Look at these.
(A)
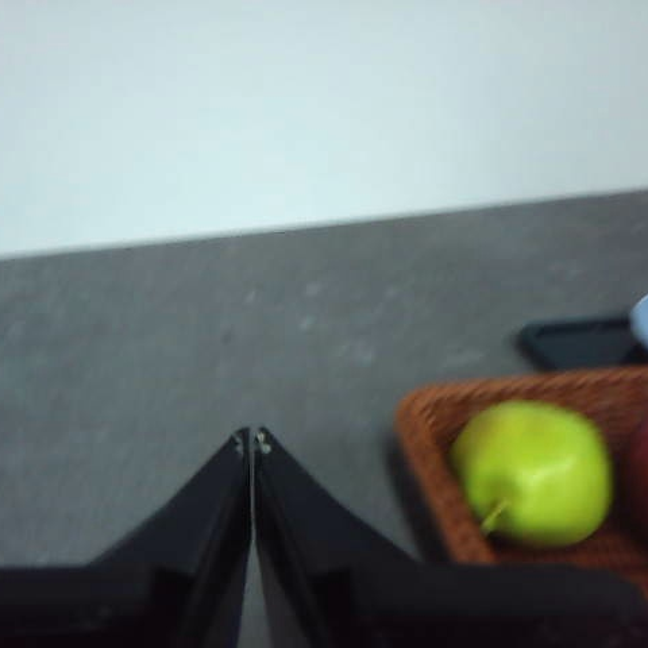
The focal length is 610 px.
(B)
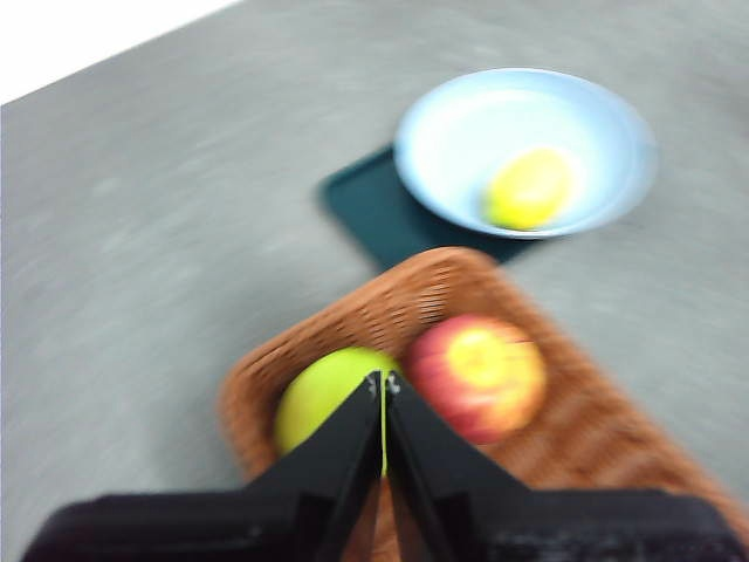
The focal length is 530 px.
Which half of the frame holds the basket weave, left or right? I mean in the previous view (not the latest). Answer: Right.
